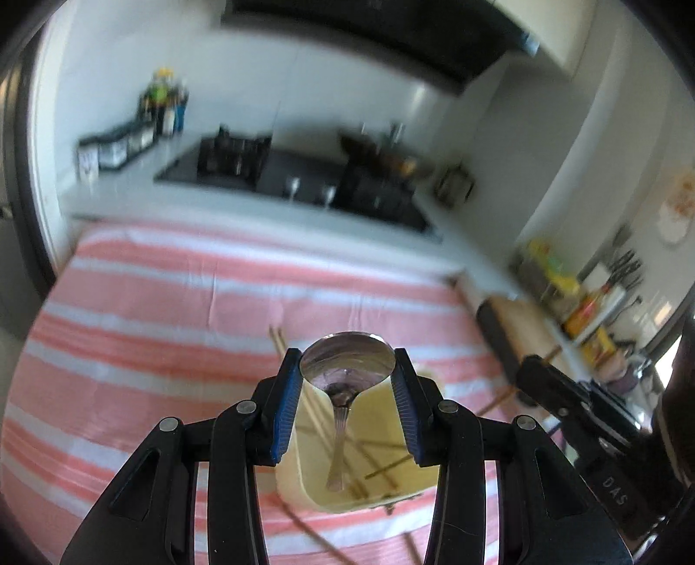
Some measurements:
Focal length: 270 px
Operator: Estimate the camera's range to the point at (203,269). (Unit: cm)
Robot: 41.2 centimeters
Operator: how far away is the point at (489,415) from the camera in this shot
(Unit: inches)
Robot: 15.3 inches
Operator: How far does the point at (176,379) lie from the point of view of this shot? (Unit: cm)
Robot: 27.0 centimeters
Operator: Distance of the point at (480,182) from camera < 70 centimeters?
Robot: No
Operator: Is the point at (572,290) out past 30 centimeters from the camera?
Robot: Yes
